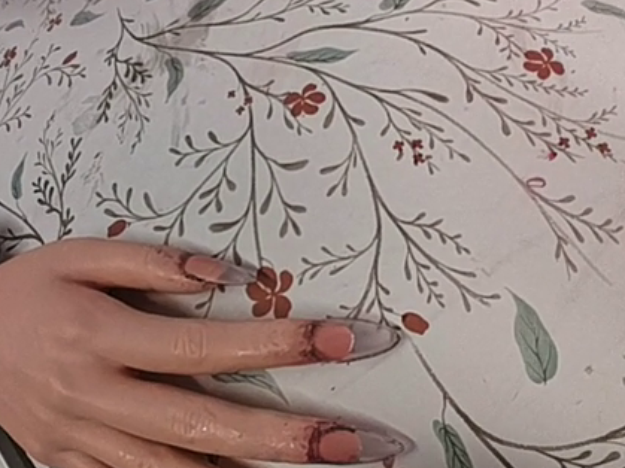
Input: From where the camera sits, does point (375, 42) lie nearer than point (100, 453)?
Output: No.
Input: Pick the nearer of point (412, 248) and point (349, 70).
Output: point (412, 248)
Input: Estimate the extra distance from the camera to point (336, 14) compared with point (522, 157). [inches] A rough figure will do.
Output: 2
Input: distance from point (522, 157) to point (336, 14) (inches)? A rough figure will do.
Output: 4
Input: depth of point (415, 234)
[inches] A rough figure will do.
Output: 6
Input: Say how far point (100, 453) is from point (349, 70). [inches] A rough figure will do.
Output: 6
